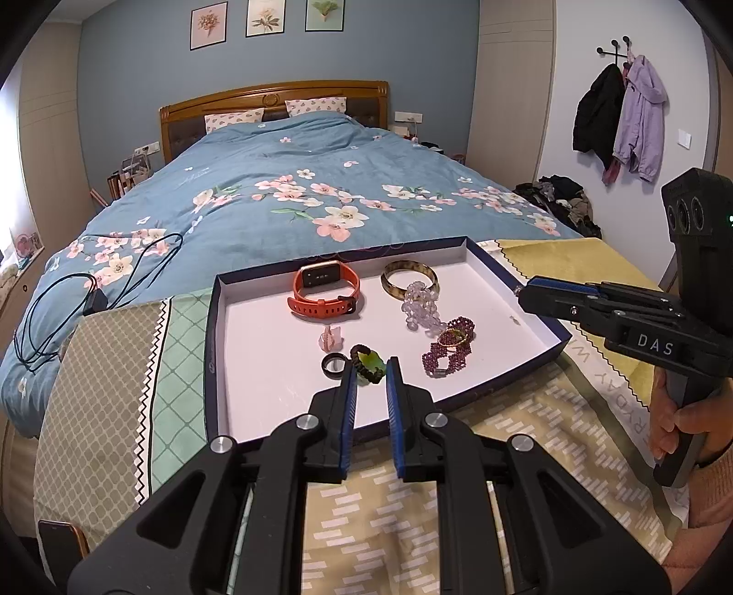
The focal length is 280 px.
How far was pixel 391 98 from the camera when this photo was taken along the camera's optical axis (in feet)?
6.318

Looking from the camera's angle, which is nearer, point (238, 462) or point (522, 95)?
point (238, 462)

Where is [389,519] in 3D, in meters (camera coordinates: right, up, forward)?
(0.012, -0.135, 0.129)

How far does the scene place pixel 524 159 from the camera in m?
1.737

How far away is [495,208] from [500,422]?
29.18 inches

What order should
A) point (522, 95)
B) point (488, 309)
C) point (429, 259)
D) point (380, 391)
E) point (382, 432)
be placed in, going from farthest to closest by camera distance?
point (522, 95), point (429, 259), point (488, 309), point (380, 391), point (382, 432)

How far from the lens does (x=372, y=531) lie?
0.403 ft

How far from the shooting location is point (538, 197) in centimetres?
144.5

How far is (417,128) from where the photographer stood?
2155 mm

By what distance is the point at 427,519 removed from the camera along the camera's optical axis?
129 millimetres

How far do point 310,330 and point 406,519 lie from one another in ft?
0.574

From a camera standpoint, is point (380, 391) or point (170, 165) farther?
point (170, 165)

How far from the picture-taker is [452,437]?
70 millimetres

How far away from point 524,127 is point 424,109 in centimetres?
88.7

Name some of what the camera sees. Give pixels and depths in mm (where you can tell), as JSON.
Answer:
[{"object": "phone", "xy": [60, 545]}, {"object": "pink flower ring", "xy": [331, 338]}, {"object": "tortoiseshell bangle", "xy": [409, 276]}, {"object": "black ring", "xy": [333, 365]}, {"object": "orange watch", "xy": [326, 293]}, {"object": "shallow box lid", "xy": [257, 366], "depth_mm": 213}]

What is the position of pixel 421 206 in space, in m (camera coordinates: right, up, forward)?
(0.141, 0.240, 0.728)

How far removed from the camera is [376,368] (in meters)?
0.130

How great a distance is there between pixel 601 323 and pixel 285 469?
15.1cm
